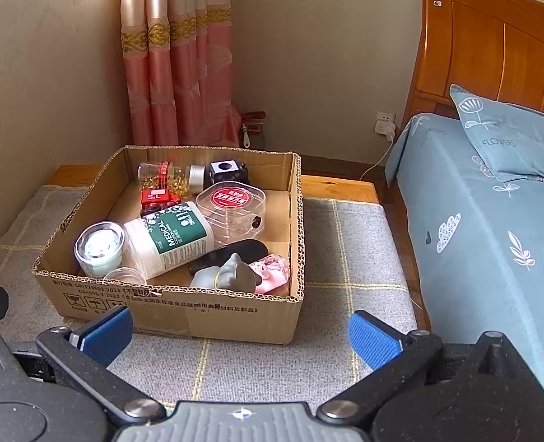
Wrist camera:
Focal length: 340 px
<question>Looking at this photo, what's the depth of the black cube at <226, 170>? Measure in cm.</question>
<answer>42.1 centimeters.</answer>
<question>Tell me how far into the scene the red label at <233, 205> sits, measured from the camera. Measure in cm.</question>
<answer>37.6 centimeters.</answer>
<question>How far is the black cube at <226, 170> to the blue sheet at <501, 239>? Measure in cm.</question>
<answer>62.6 centimeters.</answer>
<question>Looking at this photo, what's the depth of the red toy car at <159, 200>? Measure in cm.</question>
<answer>39.5 centimeters.</answer>
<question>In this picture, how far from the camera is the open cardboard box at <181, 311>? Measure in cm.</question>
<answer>27.3 centimeters.</answer>
